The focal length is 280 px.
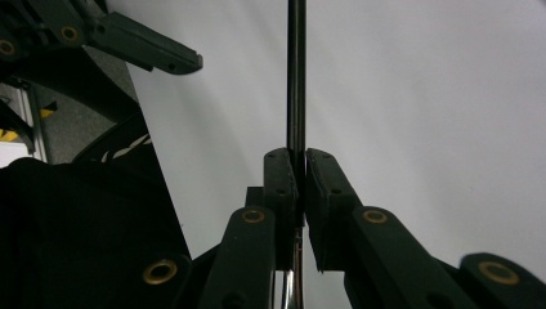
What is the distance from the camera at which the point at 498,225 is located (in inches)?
6.64

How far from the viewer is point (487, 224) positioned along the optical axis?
17.0cm

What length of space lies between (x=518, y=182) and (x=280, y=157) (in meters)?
0.169

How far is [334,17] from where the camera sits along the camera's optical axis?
22.5 cm

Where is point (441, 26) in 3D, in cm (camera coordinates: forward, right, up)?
(20.2, 12.3, 9.4)

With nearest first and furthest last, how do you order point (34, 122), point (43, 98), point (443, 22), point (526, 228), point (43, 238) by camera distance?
point (526, 228) < point (443, 22) < point (43, 238) < point (34, 122) < point (43, 98)

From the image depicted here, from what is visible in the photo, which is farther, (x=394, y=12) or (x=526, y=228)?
(x=394, y=12)

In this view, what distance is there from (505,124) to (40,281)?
1.240 feet

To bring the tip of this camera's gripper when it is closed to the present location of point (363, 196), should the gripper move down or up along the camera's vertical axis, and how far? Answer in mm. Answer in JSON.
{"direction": "down", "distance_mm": 20}

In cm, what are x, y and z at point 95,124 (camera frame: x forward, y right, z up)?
(91.2, -57.6, 10.2)

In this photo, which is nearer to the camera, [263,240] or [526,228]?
[263,240]

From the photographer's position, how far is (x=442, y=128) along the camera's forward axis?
188mm

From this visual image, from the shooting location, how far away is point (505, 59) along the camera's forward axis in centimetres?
18.6

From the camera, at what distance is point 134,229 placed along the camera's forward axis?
27.4cm

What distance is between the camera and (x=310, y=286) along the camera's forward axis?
188mm

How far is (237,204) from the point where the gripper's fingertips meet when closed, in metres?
0.110

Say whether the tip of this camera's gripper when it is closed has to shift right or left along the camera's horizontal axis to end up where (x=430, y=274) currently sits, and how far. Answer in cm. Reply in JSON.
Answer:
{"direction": "right", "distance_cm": 2.1}

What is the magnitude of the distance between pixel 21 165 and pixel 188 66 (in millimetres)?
286

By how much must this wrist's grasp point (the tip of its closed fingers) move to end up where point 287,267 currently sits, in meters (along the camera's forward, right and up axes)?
(-0.031, -0.004, -0.024)

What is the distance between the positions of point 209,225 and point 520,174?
0.211 m

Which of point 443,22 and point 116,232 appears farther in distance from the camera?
point 116,232

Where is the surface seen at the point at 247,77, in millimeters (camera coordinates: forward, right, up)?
(233, -20, 65)

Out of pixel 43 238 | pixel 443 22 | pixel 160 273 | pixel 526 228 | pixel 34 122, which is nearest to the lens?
pixel 160 273

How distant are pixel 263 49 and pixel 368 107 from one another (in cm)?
10.0

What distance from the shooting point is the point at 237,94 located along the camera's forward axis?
232 mm

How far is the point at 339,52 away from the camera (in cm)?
21.8

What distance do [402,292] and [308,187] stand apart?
0.156ft
